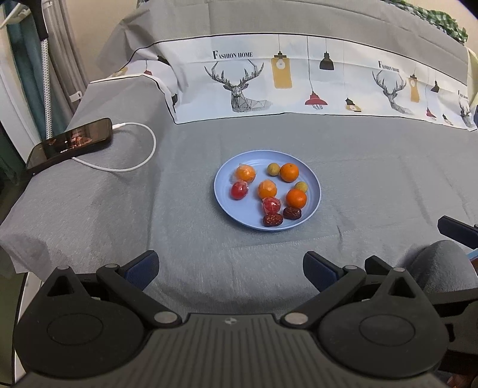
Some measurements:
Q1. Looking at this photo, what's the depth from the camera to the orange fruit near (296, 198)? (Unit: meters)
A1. 0.39m.

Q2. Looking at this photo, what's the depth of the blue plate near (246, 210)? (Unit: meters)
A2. 0.40m.

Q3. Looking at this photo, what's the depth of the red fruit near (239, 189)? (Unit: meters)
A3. 0.40m.

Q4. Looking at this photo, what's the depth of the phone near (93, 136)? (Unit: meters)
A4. 0.29m.

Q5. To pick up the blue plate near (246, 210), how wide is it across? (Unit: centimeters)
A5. 20cm.

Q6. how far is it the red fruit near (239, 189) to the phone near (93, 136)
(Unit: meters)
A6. 0.27m.

